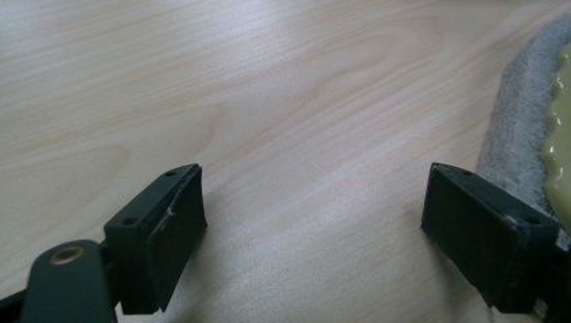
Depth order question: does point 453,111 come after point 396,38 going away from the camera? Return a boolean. False
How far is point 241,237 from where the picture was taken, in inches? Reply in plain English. 3.9 inches, roughly.
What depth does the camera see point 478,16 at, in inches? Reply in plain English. Depth: 6.3 inches.
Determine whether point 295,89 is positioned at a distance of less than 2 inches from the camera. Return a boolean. False
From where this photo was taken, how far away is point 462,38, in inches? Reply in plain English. 6.0 inches, roughly.
